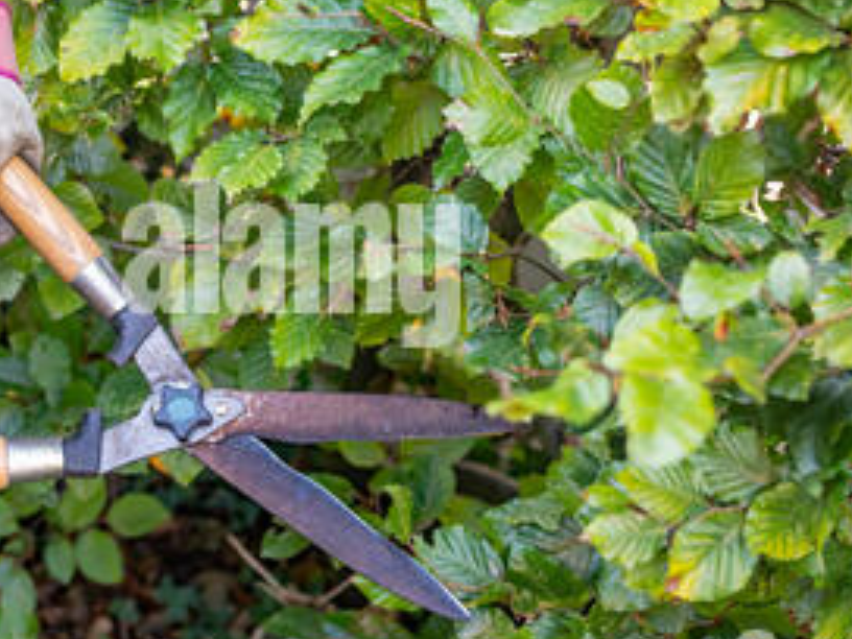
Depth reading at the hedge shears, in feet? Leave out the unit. 4.5
